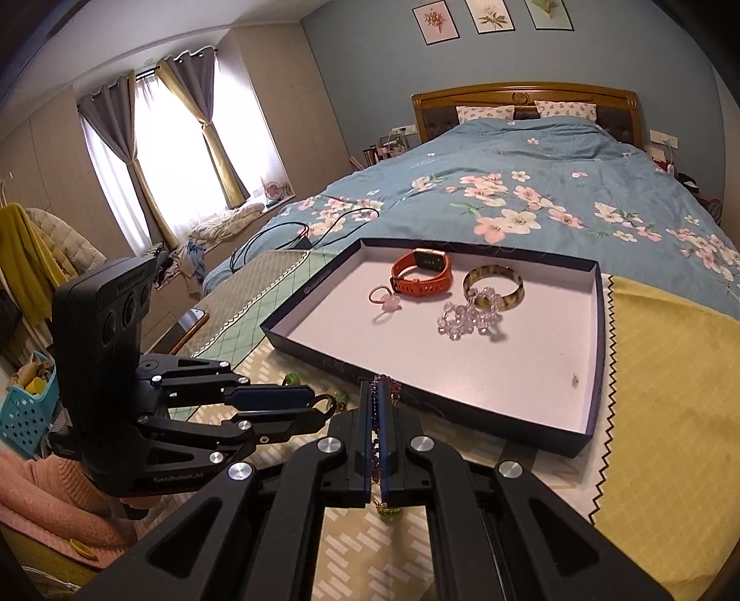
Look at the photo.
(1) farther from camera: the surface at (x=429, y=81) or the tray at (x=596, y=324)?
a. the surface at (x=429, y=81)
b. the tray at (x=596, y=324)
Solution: a.
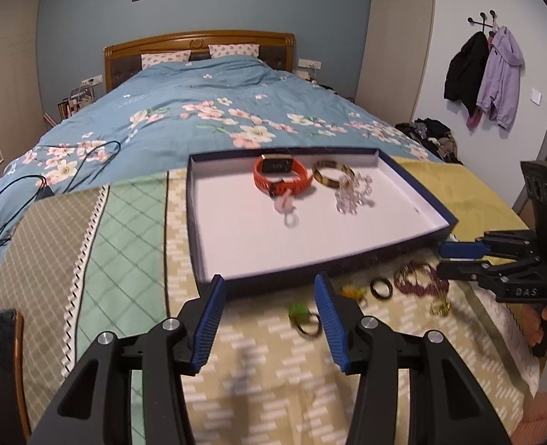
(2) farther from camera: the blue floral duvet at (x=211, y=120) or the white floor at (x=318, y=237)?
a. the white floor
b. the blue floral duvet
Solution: b.
